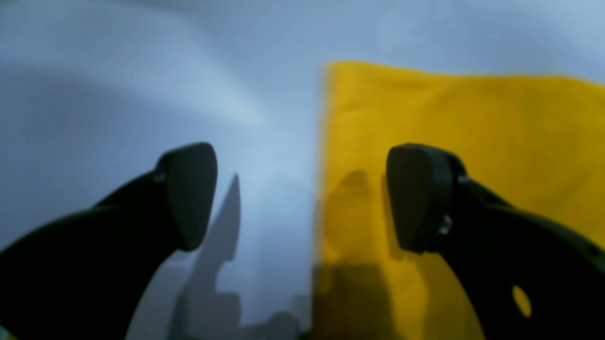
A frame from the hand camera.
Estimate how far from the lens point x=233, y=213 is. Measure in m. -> 0.142 m
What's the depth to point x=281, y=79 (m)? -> 0.162 m
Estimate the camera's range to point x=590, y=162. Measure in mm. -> 142 mm
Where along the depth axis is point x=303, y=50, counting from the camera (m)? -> 0.167 m
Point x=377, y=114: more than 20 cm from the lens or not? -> No
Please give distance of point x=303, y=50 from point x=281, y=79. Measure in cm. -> 2.5 cm
